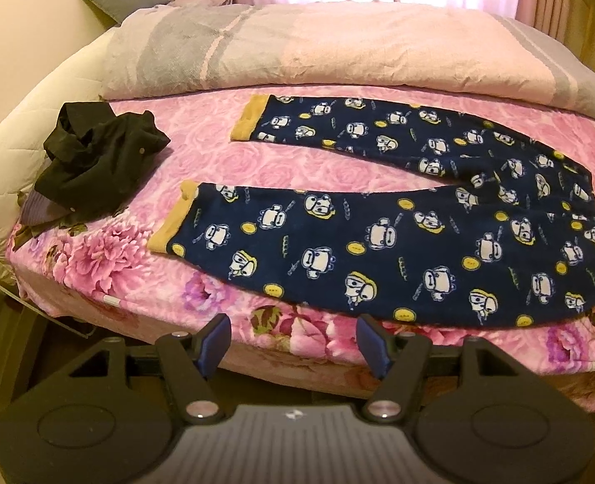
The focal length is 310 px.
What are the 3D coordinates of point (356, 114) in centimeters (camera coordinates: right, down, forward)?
(14.8, -31.9, 71.4)

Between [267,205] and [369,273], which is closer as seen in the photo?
[369,273]

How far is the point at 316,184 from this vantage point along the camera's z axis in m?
0.598

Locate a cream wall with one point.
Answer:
(16, 41)

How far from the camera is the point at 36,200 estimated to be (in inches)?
25.84

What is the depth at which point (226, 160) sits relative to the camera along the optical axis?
2.307ft

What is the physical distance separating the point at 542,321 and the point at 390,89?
2.426ft

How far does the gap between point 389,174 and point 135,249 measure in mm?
541

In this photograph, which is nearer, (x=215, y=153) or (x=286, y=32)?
(x=215, y=153)

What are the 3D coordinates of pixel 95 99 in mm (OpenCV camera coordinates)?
(-946, -674, 1098)

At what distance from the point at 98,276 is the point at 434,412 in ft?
2.242

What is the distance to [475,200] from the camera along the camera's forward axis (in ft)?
1.609

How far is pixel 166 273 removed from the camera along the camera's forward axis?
529 millimetres

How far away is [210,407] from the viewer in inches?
2.38

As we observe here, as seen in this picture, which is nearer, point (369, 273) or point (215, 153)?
point (369, 273)

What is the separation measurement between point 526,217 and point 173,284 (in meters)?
0.649

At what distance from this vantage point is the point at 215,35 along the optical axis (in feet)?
3.376

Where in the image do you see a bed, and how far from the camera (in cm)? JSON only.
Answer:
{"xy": [91, 270], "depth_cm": 57.2}

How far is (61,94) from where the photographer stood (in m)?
0.943
